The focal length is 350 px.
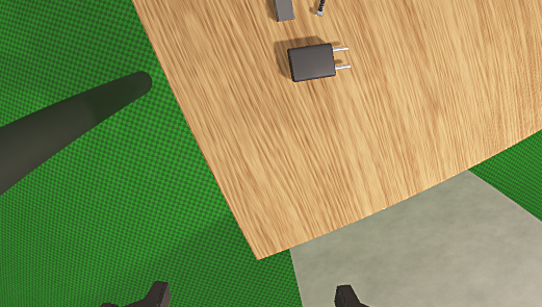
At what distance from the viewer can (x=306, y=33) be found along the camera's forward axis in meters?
0.342

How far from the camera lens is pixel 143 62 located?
1185 millimetres

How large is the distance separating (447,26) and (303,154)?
0.227 meters

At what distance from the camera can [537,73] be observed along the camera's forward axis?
14.79 inches

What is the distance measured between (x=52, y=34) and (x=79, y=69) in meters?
0.186

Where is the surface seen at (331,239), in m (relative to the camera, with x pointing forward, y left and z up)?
(0.909, -0.162, -0.232)

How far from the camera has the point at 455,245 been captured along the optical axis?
2.271 ft

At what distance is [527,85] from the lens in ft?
1.248

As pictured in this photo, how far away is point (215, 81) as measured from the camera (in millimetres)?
350

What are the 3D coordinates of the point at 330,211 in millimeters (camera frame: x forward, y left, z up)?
(411, -71, -70)

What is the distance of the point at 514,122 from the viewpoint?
0.396 m

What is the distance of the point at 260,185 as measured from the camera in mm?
392
